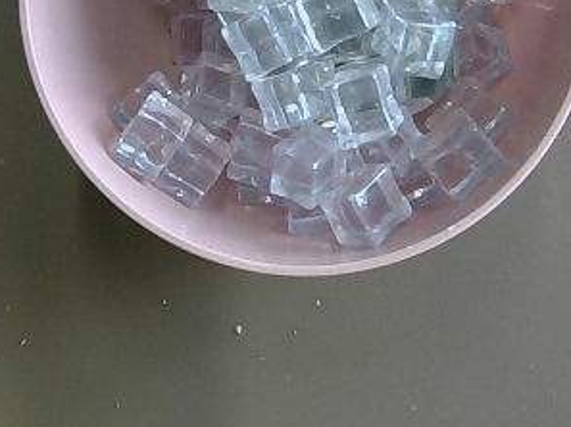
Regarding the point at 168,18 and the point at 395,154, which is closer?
the point at 395,154

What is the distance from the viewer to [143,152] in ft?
1.11

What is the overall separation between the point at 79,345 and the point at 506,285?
0.634 feet

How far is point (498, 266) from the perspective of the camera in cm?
39.9

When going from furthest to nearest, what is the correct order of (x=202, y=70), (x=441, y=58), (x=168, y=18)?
(x=168, y=18)
(x=202, y=70)
(x=441, y=58)

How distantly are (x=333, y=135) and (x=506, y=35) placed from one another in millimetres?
94

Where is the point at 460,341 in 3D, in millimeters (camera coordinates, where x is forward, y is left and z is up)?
(399, -77, -56)

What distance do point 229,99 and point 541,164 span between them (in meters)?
0.15

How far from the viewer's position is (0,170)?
1.330 ft

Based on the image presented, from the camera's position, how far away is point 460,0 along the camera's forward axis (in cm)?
34.8

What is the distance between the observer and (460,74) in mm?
355

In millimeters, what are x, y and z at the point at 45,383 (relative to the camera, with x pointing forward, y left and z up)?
(405, 109, -77)

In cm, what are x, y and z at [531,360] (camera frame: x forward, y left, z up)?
(39.9, -10.8, -6.4)

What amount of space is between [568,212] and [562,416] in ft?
0.29

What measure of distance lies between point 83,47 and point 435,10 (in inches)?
5.29

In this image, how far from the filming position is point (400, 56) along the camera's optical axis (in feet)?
1.02

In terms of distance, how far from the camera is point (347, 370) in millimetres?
401

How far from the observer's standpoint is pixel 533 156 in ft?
0.98

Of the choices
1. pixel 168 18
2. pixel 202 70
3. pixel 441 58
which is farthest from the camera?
pixel 168 18

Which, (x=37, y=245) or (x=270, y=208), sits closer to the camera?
(x=270, y=208)

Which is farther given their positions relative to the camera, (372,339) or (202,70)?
(372,339)

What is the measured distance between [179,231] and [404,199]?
83mm

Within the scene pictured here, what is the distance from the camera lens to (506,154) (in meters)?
0.32
